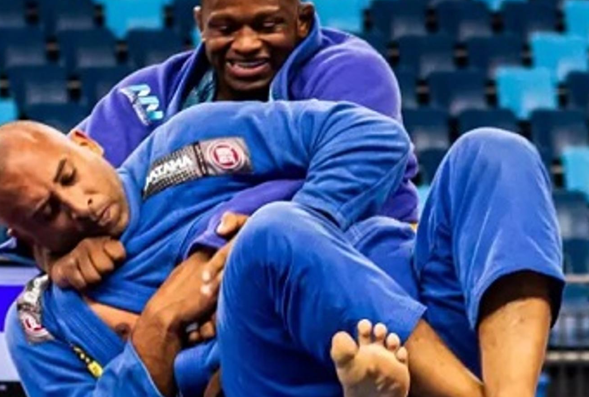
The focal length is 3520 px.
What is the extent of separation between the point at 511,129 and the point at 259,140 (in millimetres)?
11104

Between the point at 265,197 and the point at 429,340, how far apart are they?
544mm

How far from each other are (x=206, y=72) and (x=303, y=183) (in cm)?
104

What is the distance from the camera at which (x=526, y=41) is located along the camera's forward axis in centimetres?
1910

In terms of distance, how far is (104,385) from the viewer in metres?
5.23

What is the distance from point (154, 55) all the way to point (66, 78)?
0.56 metres

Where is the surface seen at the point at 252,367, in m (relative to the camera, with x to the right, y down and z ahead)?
(-0.06, 0.24, 5.02)

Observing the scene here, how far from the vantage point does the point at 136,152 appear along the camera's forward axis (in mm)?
5631

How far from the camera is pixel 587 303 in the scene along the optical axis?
13.7 meters

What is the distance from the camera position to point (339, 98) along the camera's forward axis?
586 cm

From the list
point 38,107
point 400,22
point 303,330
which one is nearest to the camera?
point 303,330

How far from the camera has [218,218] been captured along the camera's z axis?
5281 mm

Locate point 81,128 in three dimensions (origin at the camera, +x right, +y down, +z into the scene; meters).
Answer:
(-0.38, -0.12, 6.24)

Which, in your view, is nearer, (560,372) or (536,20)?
(560,372)

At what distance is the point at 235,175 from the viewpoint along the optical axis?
538cm

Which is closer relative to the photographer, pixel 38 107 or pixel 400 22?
pixel 38 107

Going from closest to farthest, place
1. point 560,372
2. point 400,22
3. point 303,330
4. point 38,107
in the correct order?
point 303,330
point 560,372
point 38,107
point 400,22

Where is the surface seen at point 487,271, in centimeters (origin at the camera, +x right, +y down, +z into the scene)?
(26, 10, 474)

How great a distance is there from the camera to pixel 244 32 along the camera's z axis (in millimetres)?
5889

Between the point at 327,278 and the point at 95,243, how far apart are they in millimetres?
693

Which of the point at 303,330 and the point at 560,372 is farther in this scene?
the point at 560,372

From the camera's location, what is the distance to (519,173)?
16.0ft

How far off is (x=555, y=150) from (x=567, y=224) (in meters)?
1.42
